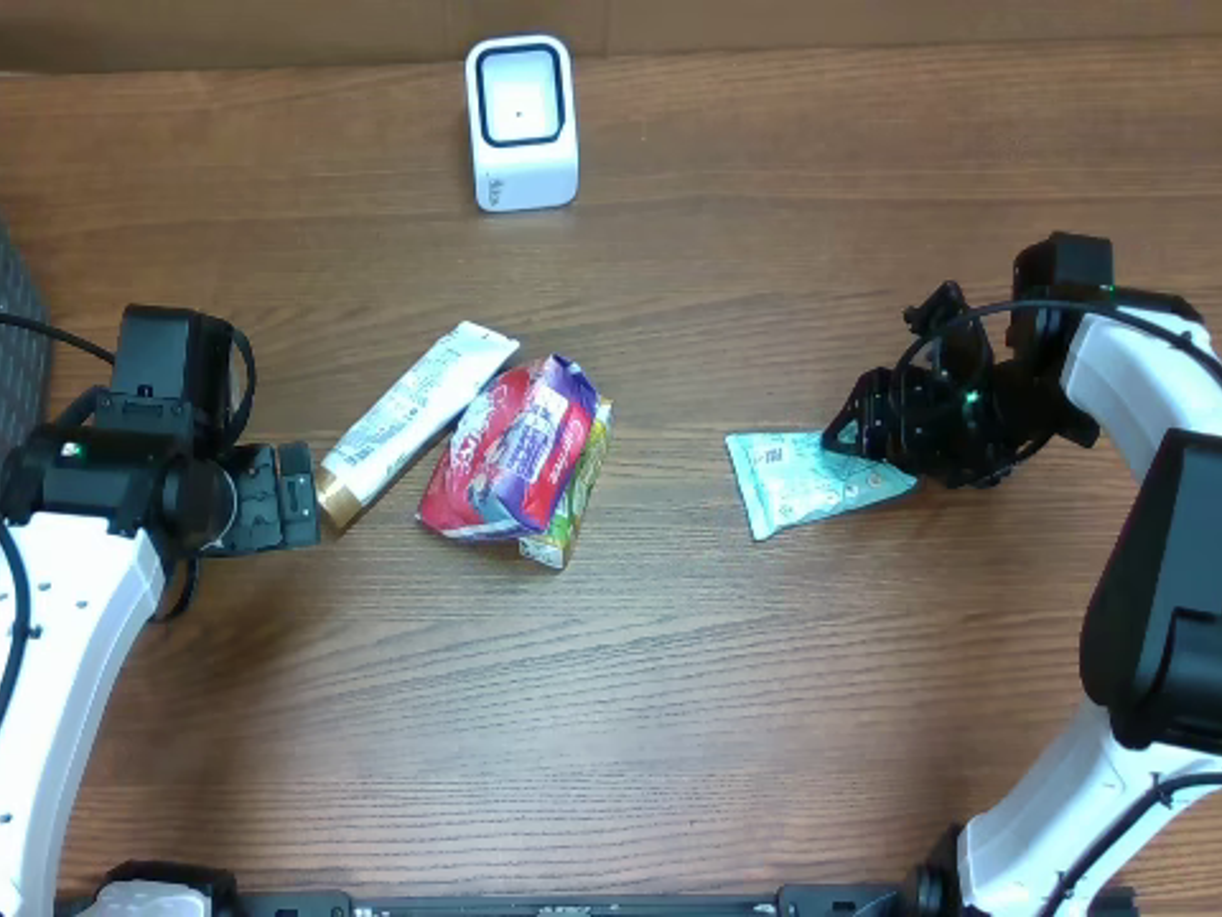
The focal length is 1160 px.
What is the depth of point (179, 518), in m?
0.543
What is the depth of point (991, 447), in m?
0.796
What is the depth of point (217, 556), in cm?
71.5
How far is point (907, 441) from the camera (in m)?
0.813
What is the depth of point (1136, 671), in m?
0.487
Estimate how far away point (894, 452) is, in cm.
81.8
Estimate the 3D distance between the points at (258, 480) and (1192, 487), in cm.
48.6
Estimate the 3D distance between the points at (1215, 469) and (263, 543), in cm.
49.1
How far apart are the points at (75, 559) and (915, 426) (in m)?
0.586
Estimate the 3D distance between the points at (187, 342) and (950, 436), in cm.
52.9
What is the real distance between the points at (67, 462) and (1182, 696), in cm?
49.5
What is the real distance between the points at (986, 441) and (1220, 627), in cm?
32.1
